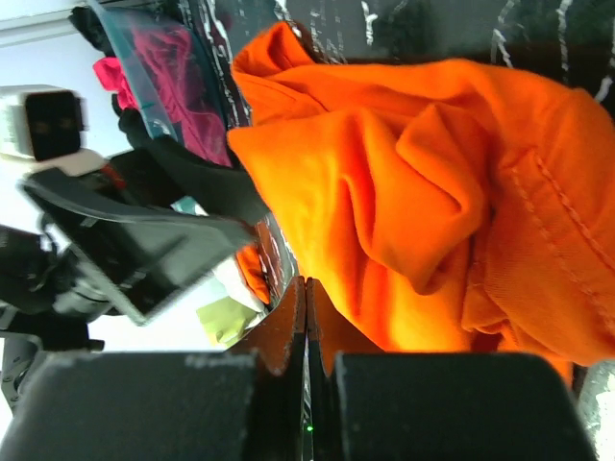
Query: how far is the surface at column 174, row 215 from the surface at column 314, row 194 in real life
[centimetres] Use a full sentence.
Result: The 3D distance between the surface at column 314, row 194 and the surface at column 174, row 215 comes to 8.3 centimeters.
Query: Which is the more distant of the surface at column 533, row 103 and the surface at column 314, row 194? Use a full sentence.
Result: When the surface at column 533, row 103 and the surface at column 314, row 194 are compared by camera distance, the farther is the surface at column 314, row 194.
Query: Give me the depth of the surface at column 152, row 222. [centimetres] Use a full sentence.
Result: Measured from the camera, the surface at column 152, row 222 is 19.9 centimeters away.
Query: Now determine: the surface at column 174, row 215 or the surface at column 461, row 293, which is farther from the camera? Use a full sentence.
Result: Between the surface at column 174, row 215 and the surface at column 461, row 293, the one lying at greater depth is the surface at column 174, row 215.
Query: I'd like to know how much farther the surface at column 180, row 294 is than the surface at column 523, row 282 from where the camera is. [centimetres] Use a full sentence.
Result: The additional distance from the camera to the surface at column 180, row 294, beyond the surface at column 523, row 282, is 11.3 centimeters.
